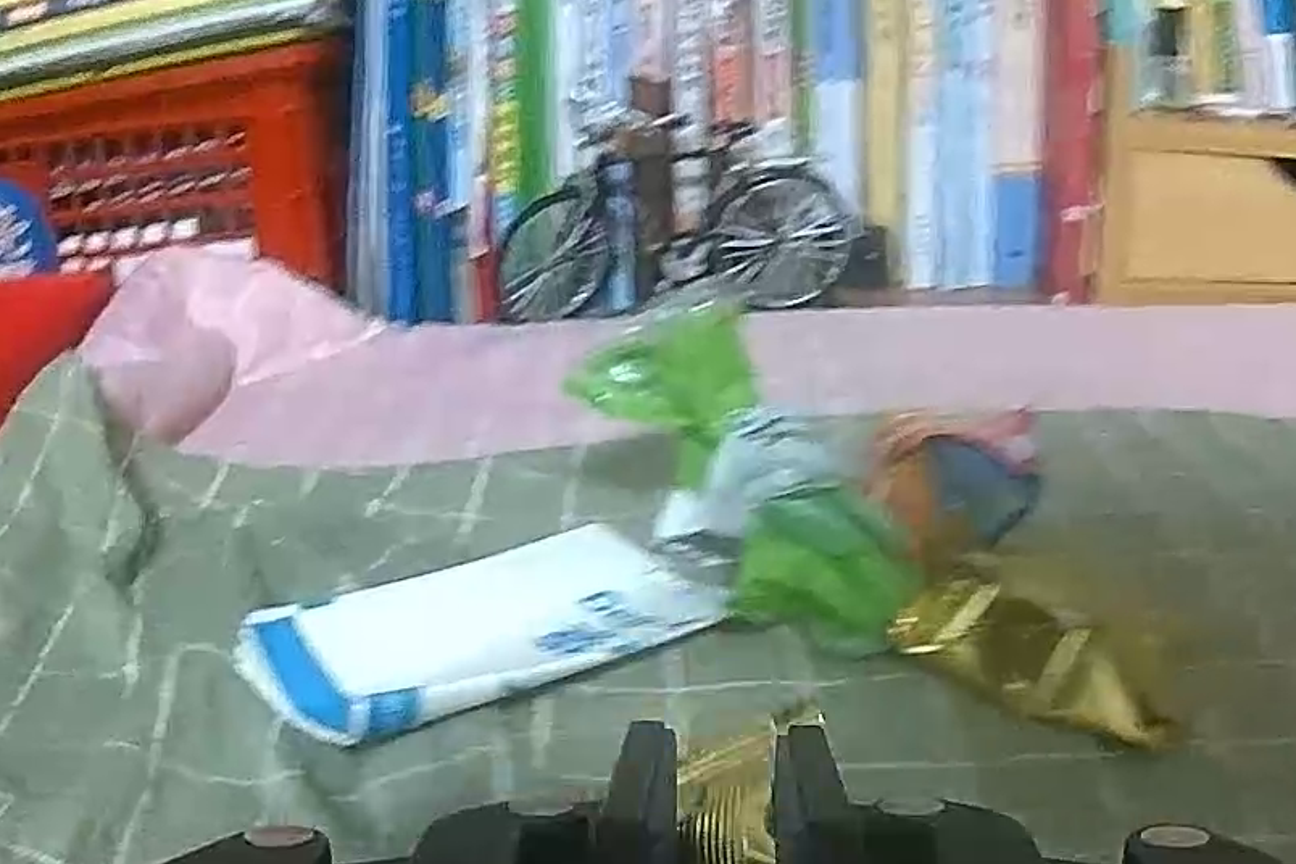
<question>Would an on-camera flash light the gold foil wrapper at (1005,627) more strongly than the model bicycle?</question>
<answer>yes</answer>
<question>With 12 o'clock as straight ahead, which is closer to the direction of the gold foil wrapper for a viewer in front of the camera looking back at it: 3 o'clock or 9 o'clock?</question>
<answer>9 o'clock</answer>
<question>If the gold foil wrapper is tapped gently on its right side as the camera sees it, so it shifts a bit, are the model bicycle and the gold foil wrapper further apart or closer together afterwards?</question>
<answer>closer together</answer>
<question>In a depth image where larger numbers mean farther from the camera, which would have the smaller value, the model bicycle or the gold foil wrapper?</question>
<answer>the gold foil wrapper</answer>
